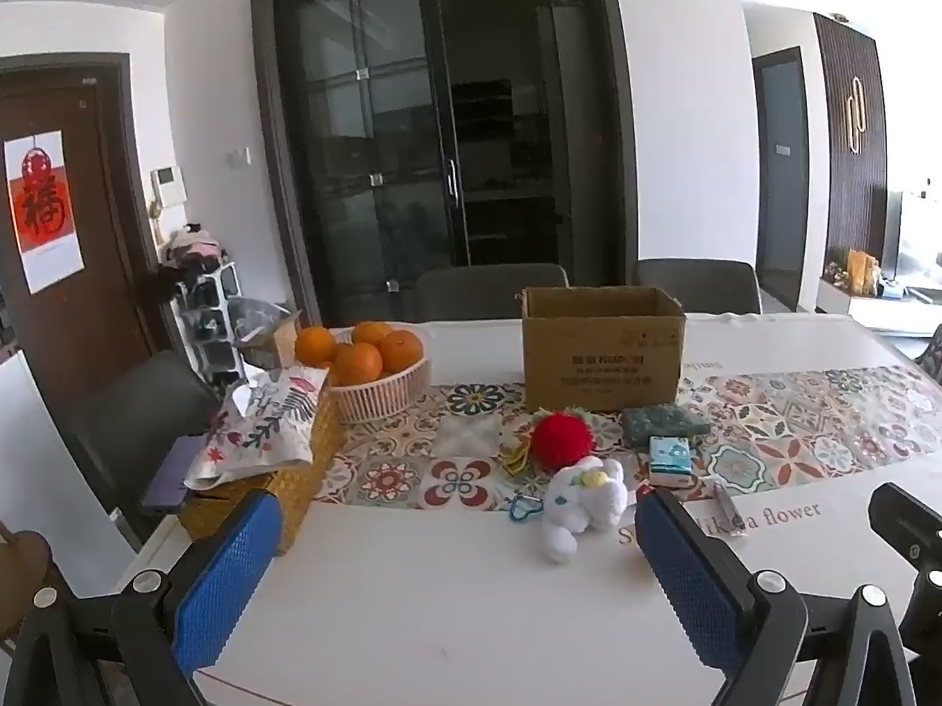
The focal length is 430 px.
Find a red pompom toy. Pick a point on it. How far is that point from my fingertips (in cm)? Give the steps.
Where the fingertips would meet: pixel (457, 482), depth ≈ 13.1 cm
Red pompom toy: pixel (561, 438), depth ≈ 49.6 cm
Ahead = object depth - fingertip depth = 49.6 - 13.1 = 36.5 cm
Right of the fingertips ≈ 12.3 cm
Down from the fingertips ≈ 4.7 cm
Total distance = √(ahead² + right² + down²) = √(36.5² + 12.3² + 4.7²) = 38.8 cm
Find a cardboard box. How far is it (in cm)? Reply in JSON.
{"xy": [600, 347], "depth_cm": 56.6}
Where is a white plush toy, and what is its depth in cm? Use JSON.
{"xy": [589, 492], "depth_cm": 41.0}
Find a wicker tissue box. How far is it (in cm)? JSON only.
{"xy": [295, 486], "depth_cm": 47.5}
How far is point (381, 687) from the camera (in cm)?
29.3
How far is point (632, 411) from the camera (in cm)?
57.1
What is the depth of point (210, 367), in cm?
196.6
